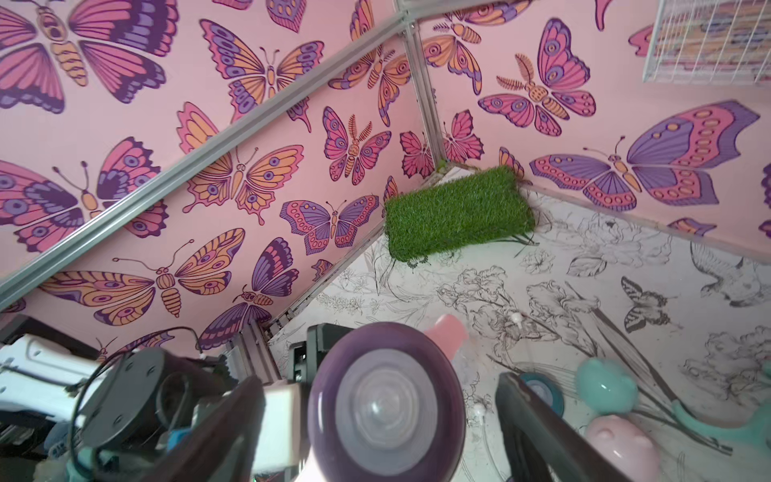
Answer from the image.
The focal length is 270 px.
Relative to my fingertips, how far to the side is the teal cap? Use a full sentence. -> The TCP must translate sideways to align with the teal cap, by 29.8 centimetres to the right.
